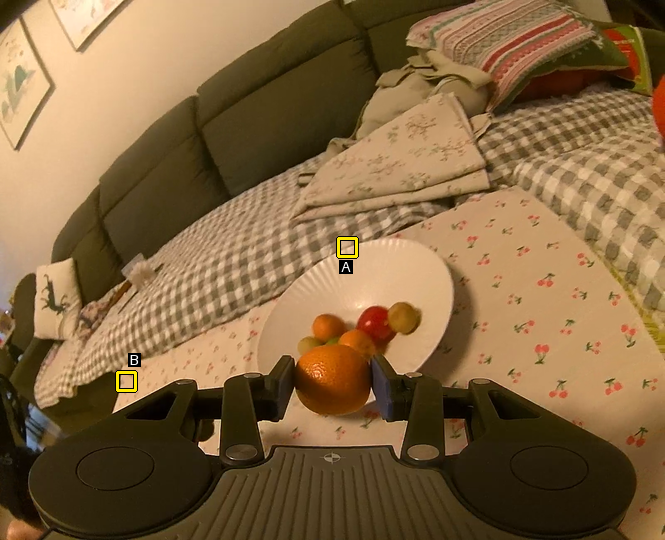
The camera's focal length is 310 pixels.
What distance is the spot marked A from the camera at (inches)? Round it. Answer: 16 in
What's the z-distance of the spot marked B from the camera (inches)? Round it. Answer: 21 in
